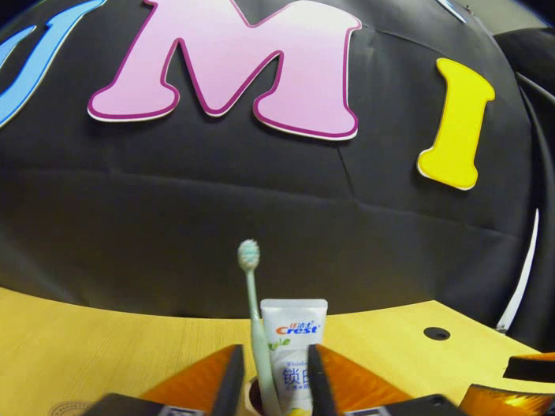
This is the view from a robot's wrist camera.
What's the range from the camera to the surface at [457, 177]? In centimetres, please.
38.3 centimeters
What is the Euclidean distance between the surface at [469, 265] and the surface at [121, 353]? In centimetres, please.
68.2 centimeters
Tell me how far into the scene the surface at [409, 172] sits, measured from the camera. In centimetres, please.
36.6 centimeters
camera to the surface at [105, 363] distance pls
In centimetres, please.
20.0 centimeters
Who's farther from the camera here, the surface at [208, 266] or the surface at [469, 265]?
The surface at [469, 265]
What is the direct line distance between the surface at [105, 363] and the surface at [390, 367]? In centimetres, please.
37.0 centimeters
